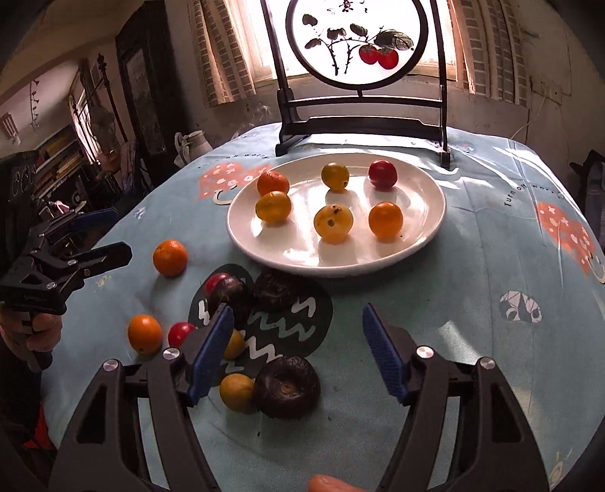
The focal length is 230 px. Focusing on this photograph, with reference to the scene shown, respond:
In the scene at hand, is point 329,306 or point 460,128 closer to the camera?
point 329,306

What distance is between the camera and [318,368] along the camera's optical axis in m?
0.155

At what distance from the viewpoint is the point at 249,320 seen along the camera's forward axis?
198 mm

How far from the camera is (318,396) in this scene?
0.131 meters

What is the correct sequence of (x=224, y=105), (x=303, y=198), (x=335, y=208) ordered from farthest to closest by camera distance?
(x=224, y=105) → (x=303, y=198) → (x=335, y=208)

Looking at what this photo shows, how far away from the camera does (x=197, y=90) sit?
117.6 centimetres

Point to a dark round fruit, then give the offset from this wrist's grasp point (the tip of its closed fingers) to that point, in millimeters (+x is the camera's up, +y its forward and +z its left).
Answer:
(286, 386), offset (-53, 0, 9)

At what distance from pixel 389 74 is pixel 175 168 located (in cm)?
154.0

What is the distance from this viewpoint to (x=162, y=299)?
23.1 centimetres

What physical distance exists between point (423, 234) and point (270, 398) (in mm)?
186

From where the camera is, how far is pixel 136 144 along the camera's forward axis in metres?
1.431

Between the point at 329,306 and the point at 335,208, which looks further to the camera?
the point at 335,208

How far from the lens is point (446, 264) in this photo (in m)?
0.190

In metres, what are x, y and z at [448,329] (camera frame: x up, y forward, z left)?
(-0.064, 0.146, -0.116)

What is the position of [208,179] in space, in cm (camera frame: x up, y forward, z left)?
(13.3, 42.5, 18.2)

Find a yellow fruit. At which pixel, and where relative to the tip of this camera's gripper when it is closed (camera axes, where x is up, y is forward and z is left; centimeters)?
(236, 392), offset (-6.0, 0.0, 4.3)

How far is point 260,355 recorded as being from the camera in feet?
0.559

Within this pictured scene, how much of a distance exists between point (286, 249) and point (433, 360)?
189 millimetres

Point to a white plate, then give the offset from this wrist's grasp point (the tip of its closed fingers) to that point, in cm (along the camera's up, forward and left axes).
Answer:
(333, 270), offset (2.0, 3.8, -2.3)

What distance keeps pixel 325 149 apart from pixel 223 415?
45.0 centimetres
